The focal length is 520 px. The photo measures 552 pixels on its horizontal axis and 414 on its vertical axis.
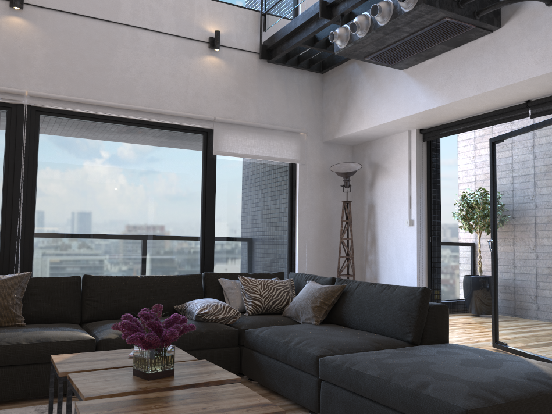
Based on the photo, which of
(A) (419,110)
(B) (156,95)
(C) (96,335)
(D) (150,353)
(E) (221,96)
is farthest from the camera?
(E) (221,96)

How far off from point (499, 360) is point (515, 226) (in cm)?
252

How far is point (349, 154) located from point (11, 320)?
12.1ft

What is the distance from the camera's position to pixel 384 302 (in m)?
3.39

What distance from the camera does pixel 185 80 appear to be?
483cm

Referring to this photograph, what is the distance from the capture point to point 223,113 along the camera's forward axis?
500 cm

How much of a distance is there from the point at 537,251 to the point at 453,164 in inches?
1558

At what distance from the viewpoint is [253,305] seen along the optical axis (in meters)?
4.06

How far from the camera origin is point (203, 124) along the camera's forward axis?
4878 mm

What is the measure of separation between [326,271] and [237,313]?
1836 mm

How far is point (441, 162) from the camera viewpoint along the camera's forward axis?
42183mm

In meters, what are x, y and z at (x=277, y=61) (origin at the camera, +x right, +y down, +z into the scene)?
(0.01, -1.49, 5.27)

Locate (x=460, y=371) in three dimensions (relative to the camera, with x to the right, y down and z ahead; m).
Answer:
(0.83, 0.74, 2.31)

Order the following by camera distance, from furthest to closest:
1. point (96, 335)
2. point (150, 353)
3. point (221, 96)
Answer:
point (221, 96) → point (96, 335) → point (150, 353)

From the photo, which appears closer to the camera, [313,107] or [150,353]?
[150,353]

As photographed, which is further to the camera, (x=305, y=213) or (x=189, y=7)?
(x=305, y=213)

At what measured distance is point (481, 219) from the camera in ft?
24.7

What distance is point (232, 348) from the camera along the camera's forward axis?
359 cm

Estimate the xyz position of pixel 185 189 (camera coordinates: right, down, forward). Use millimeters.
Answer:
(-855, -167, 4857)

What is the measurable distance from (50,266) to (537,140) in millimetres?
4289

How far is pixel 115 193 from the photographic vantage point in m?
4.55

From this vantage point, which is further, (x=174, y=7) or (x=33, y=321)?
(x=174, y=7)

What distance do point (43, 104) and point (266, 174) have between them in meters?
2.16
